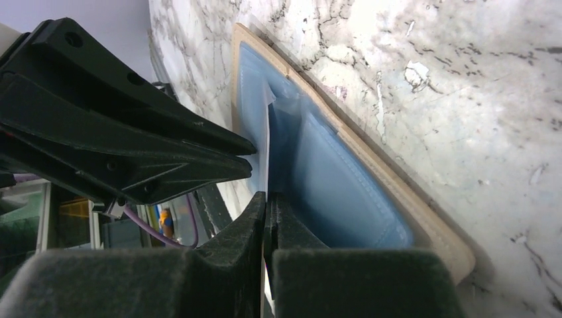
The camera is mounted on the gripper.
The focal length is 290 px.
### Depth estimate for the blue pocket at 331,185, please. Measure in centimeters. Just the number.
11.9

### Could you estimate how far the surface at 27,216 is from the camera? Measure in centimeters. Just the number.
206.4

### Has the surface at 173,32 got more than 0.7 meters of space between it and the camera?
Nope

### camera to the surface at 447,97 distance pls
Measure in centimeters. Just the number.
7.5

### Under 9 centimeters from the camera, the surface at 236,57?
Nope

